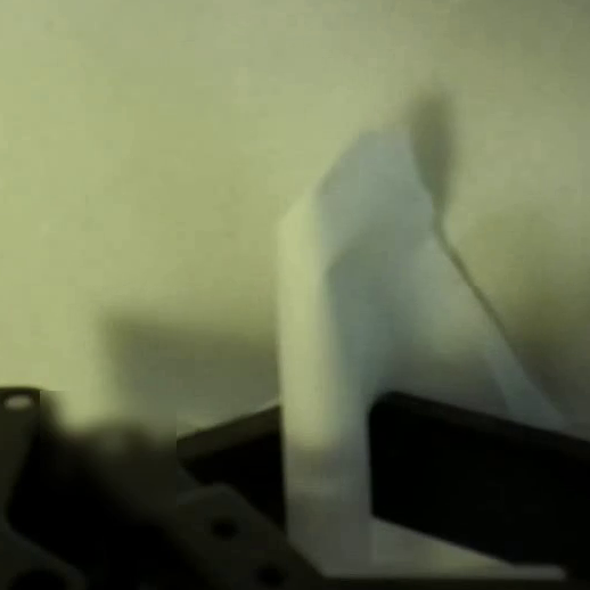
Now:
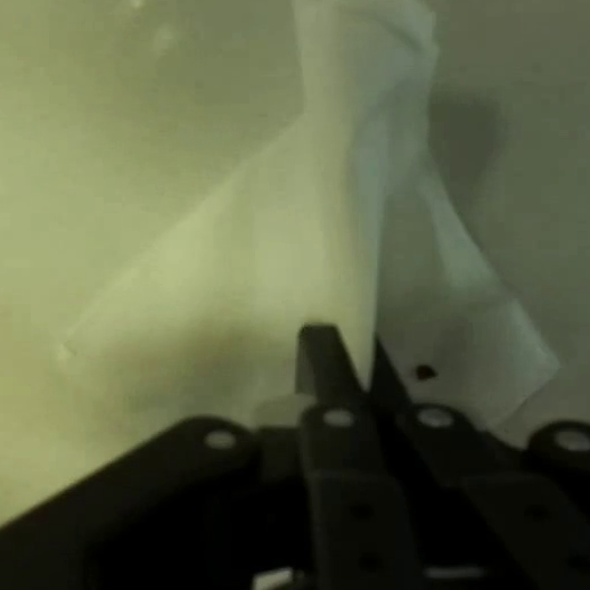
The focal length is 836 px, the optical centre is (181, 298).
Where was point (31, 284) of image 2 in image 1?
hidden
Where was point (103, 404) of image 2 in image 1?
out of view
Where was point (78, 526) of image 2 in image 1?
on the gripper
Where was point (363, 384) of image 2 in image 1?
on the gripper
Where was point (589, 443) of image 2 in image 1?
on the gripper
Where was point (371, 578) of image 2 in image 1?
on the gripper
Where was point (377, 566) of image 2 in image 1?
on the gripper
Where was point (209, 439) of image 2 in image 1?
on the gripper
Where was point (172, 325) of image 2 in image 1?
out of view
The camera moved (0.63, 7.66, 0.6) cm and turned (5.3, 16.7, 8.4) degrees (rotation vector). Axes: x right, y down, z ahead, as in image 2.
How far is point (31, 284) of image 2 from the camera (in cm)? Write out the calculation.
In image 1: hidden, so can't triangulate
Estimated depth: about 16.9 cm
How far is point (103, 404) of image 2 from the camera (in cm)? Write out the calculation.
In image 1: out of view, so can't triangulate
Estimated depth: about 18.1 cm
